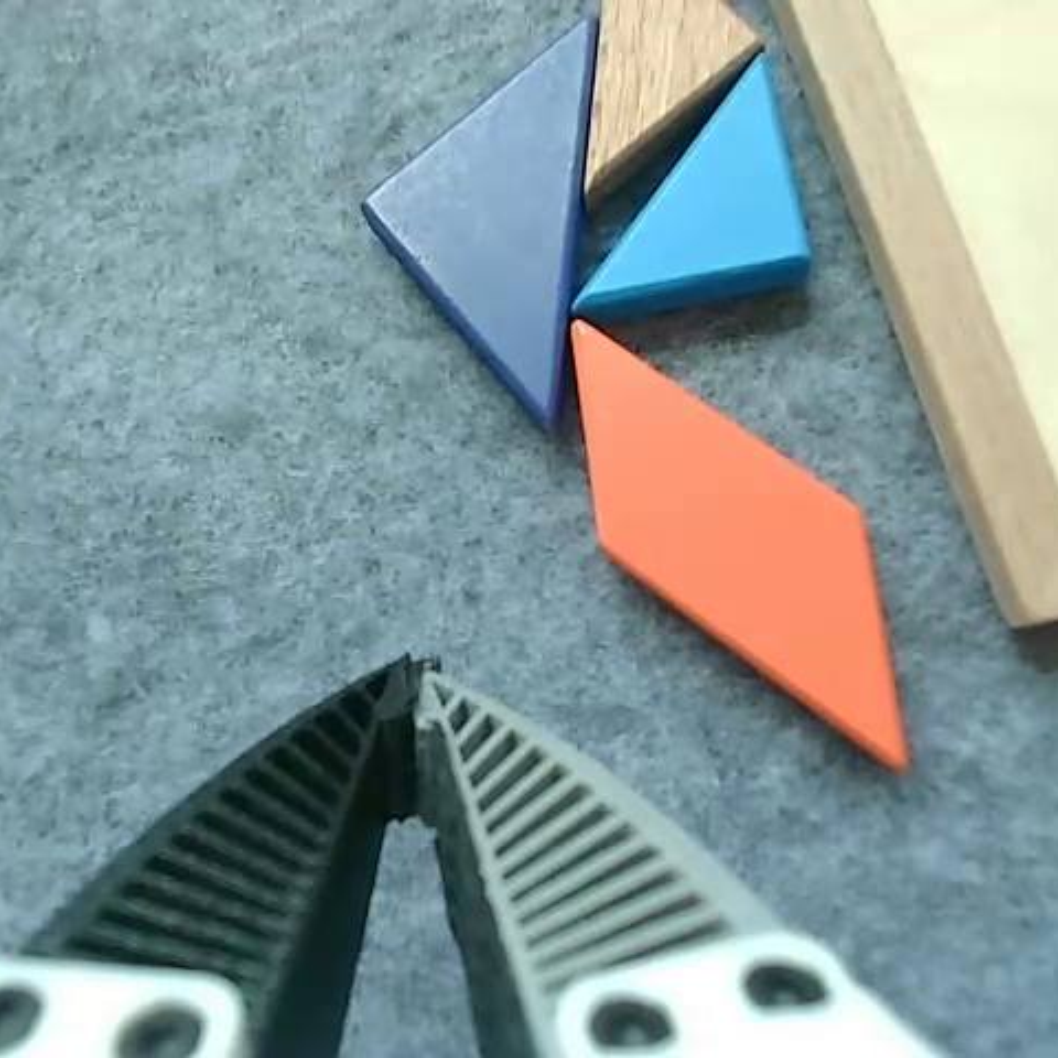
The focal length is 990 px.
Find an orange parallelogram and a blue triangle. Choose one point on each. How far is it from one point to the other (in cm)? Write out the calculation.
Orange parallelogram: at (704, 512), depth ≈ 13.6 cm
Blue triangle: at (479, 214), depth ≈ 15.0 cm
Offset in the image plane ≈ 5.4 cm
Depth offset = 15.0 - 13.6 = 1.4 cm
Distance = √(offset in the image plane² + depth offset²) = √(5.4² + 1.4²) = 5.6 cm
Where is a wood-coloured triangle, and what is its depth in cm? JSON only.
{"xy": [671, 54], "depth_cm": 14.9}
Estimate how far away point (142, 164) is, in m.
0.176
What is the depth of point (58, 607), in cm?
16.5
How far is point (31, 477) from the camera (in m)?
0.170
